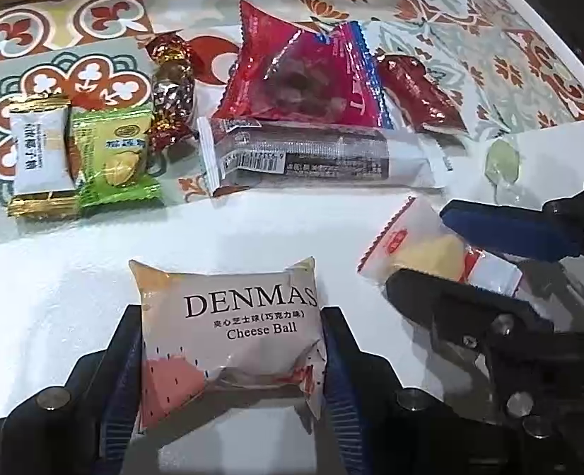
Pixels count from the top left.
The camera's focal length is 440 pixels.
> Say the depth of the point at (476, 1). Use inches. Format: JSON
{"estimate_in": 12.0}
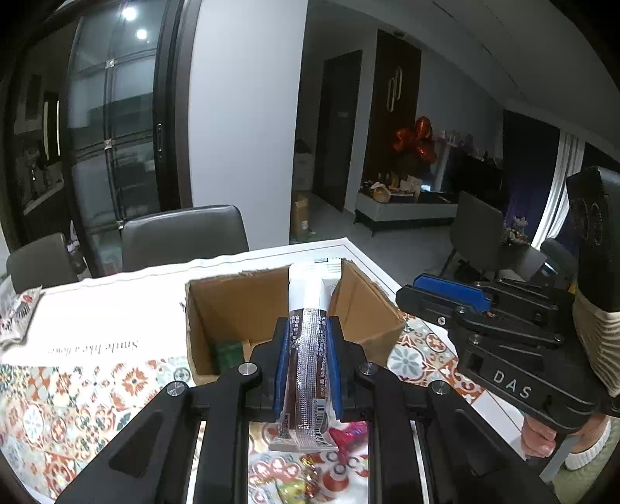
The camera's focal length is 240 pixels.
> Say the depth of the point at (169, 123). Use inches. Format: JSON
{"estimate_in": 37.2}
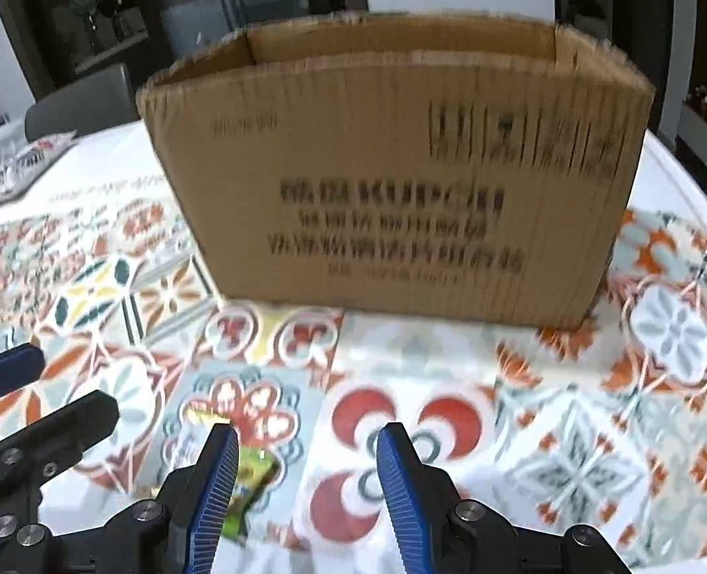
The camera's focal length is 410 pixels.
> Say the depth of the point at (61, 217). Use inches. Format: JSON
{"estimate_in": 16.4}
